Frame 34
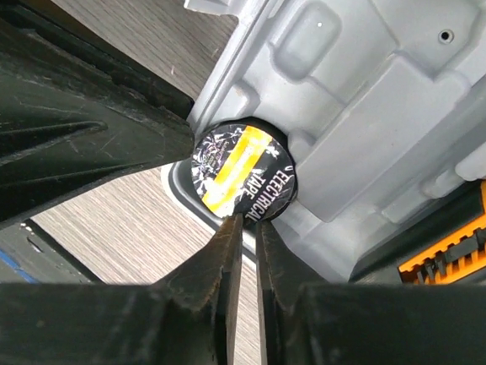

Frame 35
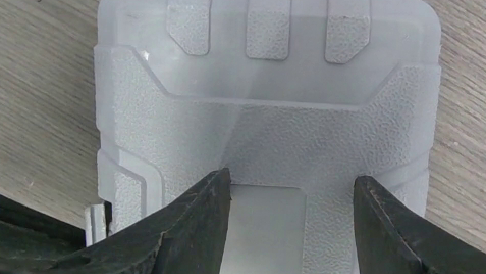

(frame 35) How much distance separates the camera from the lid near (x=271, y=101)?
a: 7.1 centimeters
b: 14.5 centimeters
b

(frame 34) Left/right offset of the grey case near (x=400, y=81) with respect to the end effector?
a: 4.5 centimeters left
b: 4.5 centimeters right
b

